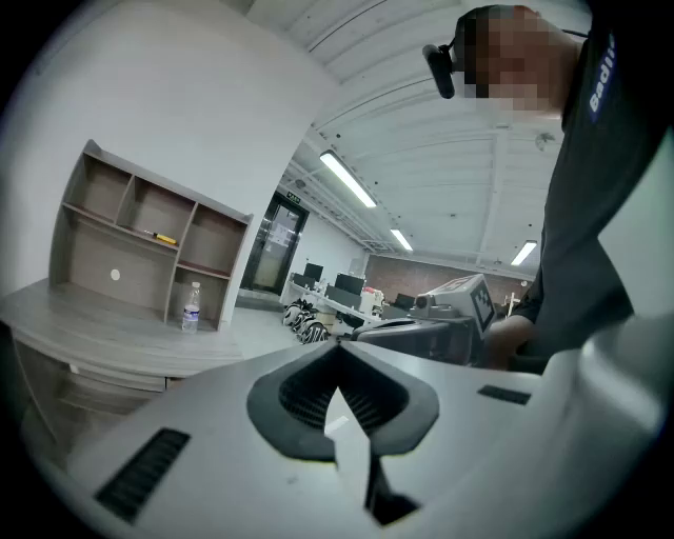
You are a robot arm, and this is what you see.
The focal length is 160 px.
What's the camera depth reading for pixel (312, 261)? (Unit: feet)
The z-distance from the camera to pixel (312, 261) is 13.9 feet.

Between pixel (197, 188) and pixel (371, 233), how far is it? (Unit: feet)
Between pixel (371, 233) and pixel (197, 188), the distance is 13.6 feet.

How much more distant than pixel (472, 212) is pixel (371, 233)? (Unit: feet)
Taking pixel (472, 212) as the reference, pixel (371, 233) is farther away by 7.2 feet.

